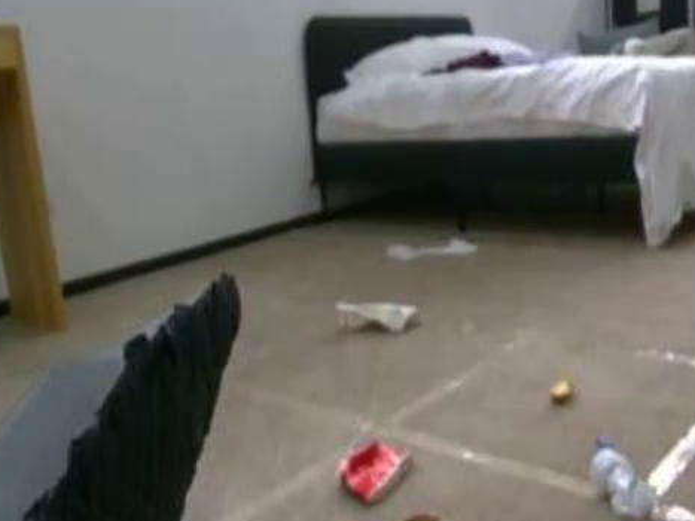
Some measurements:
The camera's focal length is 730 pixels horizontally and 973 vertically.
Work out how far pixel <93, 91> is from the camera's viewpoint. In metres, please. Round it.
3.2 metres
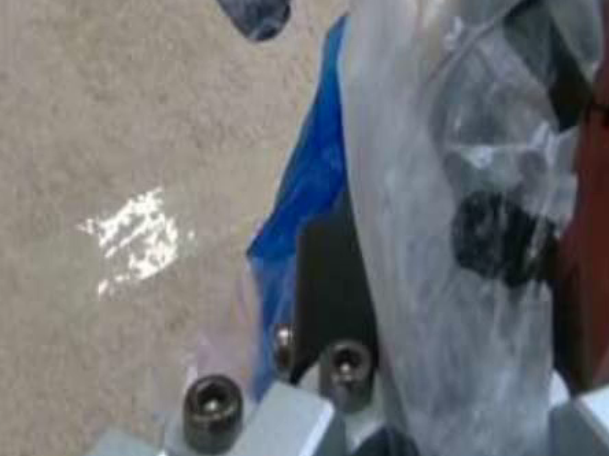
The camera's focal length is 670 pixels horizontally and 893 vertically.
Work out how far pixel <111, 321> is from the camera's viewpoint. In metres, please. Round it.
0.4 metres
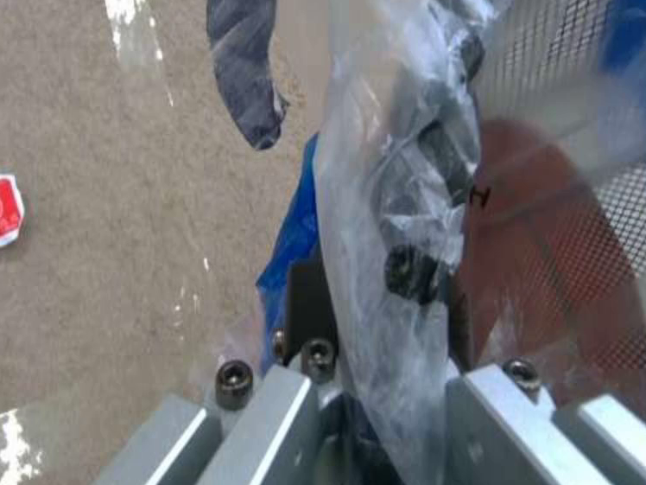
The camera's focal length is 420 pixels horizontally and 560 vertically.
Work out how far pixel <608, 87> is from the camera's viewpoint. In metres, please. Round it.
0.2 metres
